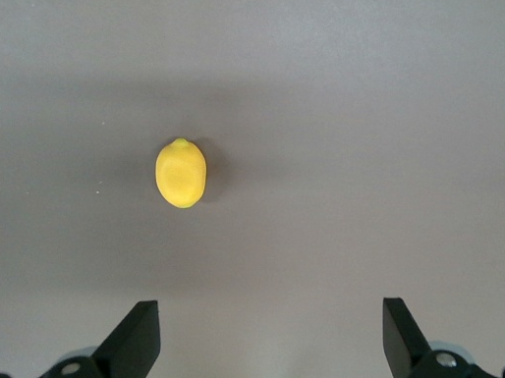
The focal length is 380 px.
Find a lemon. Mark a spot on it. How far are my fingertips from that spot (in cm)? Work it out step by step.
Where the fingertips would meet: at (271, 305), depth ≈ 16.4 cm
Lemon: at (181, 172), depth ≈ 46.3 cm
Forward = object depth − fingertip depth = 46.3 − 16.4 = 29.9 cm
Right of the fingertips ≈ -12.9 cm
Down from the fingertips ≈ -5.4 cm
Straight-line distance = √(forward² + right² + down²) = √(29.9² + (-12.9)² + (-5.4)²) = 33.0 cm
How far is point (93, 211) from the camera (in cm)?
52.8
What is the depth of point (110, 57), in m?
0.471
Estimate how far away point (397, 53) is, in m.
0.486
